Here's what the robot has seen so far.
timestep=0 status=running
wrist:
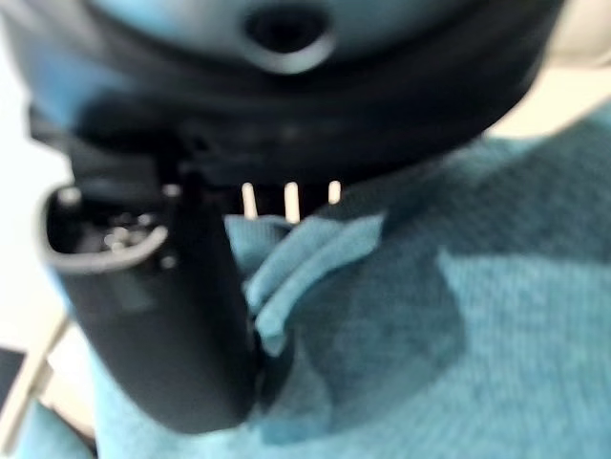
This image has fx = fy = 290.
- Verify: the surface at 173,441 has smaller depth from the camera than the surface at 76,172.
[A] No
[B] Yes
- [A]
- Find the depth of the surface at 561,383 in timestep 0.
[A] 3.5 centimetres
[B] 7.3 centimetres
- [B]
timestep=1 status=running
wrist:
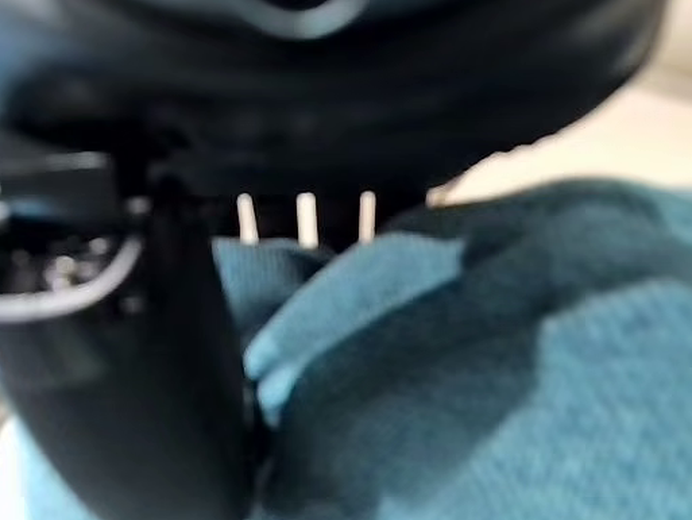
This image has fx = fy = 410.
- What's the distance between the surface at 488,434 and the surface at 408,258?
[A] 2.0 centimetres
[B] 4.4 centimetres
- [B]
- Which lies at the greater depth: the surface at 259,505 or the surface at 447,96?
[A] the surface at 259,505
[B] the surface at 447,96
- [A]
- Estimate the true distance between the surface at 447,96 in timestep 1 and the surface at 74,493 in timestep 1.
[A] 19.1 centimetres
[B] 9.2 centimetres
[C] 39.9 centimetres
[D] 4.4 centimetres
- [B]
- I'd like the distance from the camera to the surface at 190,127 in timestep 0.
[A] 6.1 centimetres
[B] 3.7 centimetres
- [A]
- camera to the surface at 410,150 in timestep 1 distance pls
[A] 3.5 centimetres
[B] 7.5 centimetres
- [B]
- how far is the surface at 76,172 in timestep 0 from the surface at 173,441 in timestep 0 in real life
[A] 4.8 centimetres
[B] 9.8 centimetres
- [B]
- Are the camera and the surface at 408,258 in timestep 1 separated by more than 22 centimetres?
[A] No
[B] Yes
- [A]
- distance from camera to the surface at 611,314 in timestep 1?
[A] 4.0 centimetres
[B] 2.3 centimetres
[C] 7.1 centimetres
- [C]
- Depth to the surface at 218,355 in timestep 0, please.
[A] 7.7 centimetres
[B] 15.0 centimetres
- [A]
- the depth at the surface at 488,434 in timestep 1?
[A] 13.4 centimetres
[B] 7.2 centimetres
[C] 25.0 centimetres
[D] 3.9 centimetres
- [B]
